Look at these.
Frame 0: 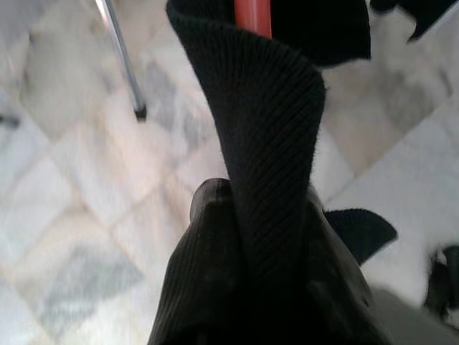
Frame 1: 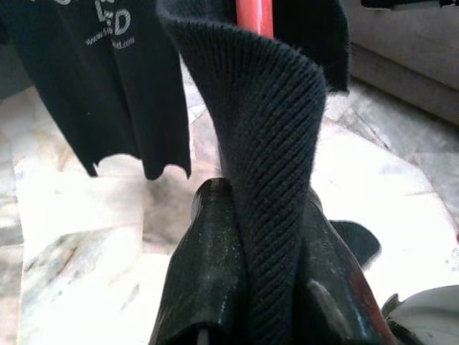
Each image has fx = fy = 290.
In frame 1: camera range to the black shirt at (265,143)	6 cm
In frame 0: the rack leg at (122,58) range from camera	62 cm
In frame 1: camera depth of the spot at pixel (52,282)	79 cm
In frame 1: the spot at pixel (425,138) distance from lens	109 cm
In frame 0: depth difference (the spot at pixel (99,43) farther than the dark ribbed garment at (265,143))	73 cm
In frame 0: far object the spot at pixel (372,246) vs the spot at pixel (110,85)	the spot at pixel (110,85)
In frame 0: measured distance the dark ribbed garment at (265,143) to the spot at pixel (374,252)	9 cm
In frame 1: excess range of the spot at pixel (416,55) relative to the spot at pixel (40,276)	13 cm
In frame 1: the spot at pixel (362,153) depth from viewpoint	105 cm
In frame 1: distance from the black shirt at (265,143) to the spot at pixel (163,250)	84 cm
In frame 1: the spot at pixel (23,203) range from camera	94 cm
